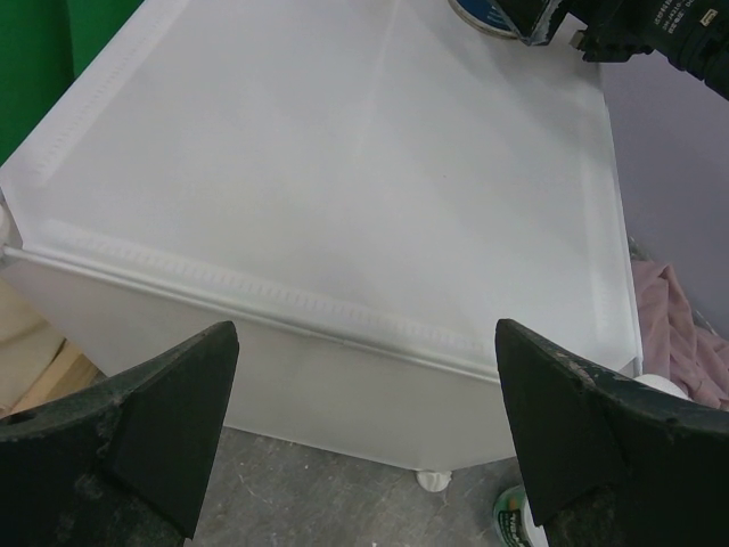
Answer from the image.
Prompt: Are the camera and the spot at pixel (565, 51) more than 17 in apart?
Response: No

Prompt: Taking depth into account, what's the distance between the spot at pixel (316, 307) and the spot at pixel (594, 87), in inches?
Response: Around 10.4 in, point to point.

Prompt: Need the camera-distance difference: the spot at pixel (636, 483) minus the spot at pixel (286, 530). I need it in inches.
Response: -13.7 in.

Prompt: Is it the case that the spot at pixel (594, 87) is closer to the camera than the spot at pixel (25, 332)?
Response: Yes

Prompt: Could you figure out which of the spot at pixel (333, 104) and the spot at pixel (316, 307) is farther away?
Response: My answer is the spot at pixel (333, 104).

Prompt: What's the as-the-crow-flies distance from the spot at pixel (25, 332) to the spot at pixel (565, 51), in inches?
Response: Estimated: 20.1 in.

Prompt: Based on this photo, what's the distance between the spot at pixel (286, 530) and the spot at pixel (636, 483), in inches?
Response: About 16.6 in.

